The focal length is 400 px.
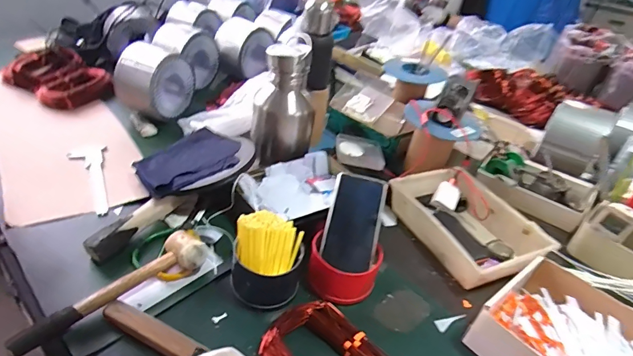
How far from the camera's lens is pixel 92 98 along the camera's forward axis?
0.99m

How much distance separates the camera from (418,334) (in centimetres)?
57.0

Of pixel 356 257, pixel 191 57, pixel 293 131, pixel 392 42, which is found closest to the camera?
pixel 356 257

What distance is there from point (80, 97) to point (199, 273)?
2.173 ft

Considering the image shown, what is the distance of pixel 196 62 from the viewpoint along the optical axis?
3.381ft

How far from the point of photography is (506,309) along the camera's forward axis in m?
0.60

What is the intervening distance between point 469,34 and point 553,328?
124.9cm

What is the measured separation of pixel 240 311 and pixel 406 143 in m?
0.55

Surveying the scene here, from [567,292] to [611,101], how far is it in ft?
2.95

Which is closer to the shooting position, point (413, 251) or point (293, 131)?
point (413, 251)

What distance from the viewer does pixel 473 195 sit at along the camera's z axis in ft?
2.61

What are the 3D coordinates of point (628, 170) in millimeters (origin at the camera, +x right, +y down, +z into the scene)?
(558, -10, 761)

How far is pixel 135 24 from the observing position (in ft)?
3.69

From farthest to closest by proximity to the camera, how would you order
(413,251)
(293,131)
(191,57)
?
(191,57), (293,131), (413,251)

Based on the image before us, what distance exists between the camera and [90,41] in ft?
3.63

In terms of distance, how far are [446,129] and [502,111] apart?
0.51 metres

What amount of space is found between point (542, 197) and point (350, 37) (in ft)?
3.03

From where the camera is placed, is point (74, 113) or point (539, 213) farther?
point (74, 113)

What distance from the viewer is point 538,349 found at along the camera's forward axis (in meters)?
0.52

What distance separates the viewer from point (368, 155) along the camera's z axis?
34.01 inches

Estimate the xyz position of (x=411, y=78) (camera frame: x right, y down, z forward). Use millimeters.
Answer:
(237, -250, 1056)

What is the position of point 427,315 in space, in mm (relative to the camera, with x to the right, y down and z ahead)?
(164, 206, 593)

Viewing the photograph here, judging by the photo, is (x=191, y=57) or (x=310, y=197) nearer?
(x=310, y=197)
